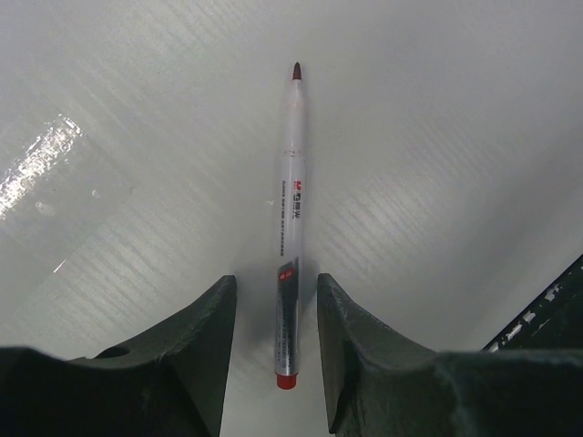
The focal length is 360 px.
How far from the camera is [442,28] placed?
0.145 metres

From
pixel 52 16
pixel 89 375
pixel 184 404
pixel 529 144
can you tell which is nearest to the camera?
pixel 89 375

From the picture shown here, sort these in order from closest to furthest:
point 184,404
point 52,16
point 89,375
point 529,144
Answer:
point 89,375, point 184,404, point 52,16, point 529,144

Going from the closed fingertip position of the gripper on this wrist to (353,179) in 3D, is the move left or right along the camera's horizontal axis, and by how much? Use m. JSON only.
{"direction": "right", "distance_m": 0.033}

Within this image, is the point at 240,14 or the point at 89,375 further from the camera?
the point at 240,14

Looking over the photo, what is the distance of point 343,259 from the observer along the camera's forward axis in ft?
0.510

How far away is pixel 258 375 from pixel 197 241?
0.067m

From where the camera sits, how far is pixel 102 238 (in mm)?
141

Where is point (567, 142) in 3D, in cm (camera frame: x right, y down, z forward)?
(12.5, -3.6, 16.0)

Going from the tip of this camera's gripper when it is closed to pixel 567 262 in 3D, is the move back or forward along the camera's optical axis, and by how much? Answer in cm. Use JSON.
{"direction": "forward", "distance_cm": 2.2}

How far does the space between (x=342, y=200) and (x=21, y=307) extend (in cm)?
13.8

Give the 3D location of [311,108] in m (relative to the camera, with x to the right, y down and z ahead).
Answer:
(0.006, -0.046, 0.144)

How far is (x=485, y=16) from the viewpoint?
0.147 metres

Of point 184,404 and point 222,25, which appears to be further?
point 222,25

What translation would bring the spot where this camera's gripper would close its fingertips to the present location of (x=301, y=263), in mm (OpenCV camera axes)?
(11, -7, 4)

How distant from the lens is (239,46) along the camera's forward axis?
0.137m

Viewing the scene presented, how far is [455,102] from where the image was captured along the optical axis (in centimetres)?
15.1

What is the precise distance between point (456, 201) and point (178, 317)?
12.6 cm

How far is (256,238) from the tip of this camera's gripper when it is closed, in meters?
0.020

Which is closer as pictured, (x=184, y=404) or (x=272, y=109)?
(x=184, y=404)

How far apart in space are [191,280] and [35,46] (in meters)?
0.104

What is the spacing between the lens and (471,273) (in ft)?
0.540

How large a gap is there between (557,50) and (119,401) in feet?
0.657

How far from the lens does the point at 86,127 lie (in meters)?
0.134

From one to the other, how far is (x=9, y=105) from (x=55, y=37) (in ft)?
0.099

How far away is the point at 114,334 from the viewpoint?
5.82 inches

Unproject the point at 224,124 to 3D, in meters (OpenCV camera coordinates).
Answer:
(-0.028, -0.039, 0.140)
